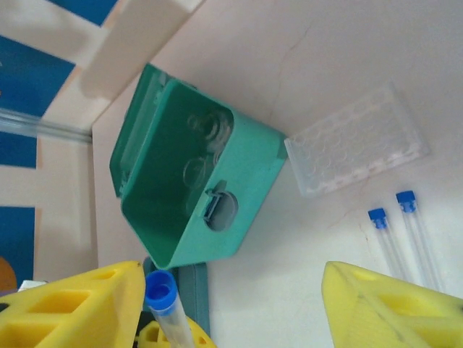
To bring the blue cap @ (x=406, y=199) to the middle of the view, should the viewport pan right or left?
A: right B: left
A
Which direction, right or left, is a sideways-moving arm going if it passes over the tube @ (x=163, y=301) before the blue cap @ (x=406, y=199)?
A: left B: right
B
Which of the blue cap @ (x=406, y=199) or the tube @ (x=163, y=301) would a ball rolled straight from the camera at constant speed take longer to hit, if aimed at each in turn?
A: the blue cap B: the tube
A
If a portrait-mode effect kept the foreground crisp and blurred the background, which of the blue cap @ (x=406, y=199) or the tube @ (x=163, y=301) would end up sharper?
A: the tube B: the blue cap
A
